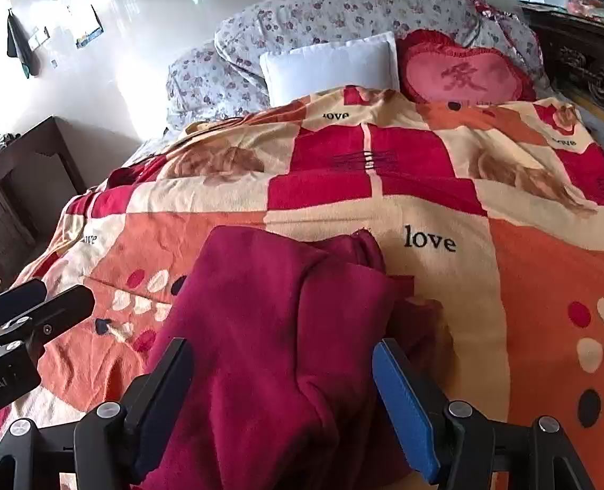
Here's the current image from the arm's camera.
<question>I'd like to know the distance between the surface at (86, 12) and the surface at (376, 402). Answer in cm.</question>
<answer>185.9 cm</answer>
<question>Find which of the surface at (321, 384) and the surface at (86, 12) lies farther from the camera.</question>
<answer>the surface at (86, 12)</answer>
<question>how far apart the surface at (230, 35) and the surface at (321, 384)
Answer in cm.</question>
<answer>111.4 cm</answer>
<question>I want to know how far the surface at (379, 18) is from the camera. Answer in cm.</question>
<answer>81.9 cm</answer>
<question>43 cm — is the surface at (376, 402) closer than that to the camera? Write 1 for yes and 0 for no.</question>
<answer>1</answer>
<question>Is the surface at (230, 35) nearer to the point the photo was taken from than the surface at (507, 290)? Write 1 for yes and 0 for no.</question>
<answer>0</answer>
